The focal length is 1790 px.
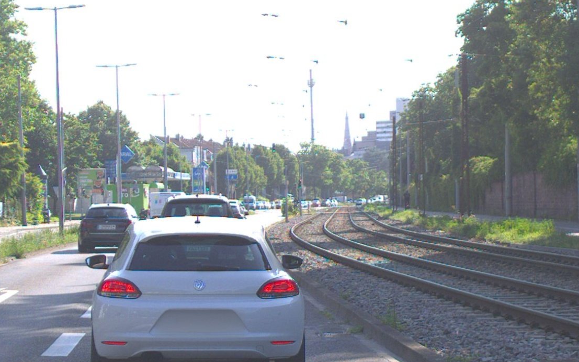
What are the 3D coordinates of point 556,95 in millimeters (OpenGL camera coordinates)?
(11246, 3589, -75955)

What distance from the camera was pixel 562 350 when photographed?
16517 mm

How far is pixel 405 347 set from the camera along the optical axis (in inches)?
707

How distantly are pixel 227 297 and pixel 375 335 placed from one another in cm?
684

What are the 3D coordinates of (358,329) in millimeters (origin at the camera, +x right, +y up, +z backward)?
(837, -1791, -21720)

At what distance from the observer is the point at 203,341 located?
536 inches

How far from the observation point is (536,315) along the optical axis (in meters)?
22.4

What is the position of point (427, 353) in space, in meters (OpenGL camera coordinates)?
(1.29, -1.60, -16.74)

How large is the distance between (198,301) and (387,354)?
4759 millimetres

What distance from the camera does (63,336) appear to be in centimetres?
2010

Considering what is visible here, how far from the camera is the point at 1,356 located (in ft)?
59.3

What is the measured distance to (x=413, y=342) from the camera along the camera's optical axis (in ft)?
59.0

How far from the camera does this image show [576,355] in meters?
16.0

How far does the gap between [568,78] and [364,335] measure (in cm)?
5474

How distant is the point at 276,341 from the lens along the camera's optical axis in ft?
45.6
